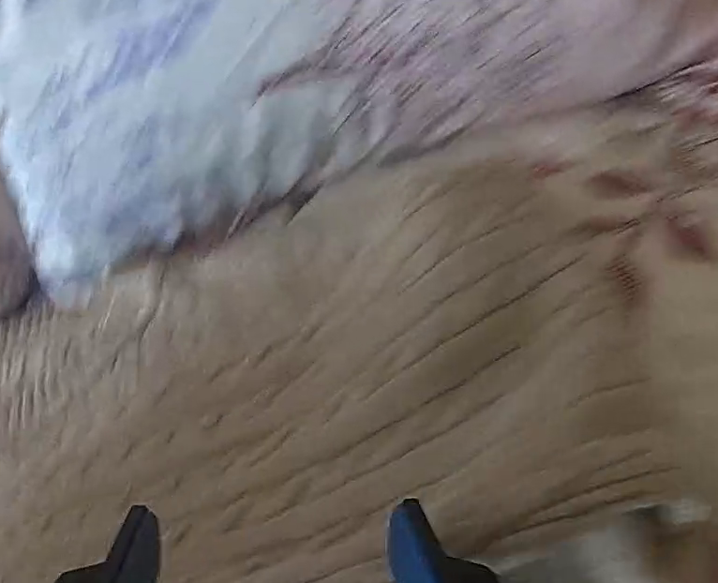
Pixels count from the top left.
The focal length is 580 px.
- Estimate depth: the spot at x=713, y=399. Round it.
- 15 cm
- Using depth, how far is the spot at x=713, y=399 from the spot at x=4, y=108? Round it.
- 32 cm
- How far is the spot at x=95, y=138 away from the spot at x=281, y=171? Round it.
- 9 cm
